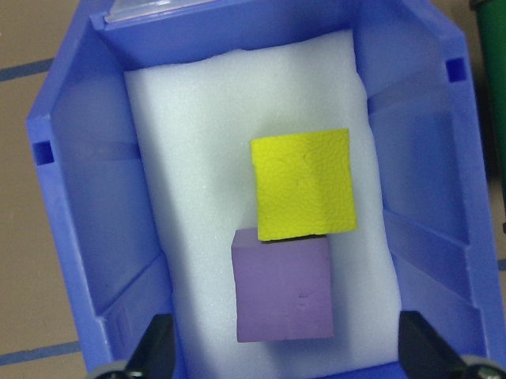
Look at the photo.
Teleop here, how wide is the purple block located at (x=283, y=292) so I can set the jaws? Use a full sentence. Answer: The width of the purple block located at (x=283, y=292) is 5.6 centimeters.
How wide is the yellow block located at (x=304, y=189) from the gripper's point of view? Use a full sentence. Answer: Edge to edge, the yellow block located at (x=304, y=189) spans 5.5 centimeters.
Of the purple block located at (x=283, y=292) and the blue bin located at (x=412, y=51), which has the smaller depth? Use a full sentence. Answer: Of the purple block located at (x=283, y=292) and the blue bin located at (x=412, y=51), nearest the camera position is the blue bin.
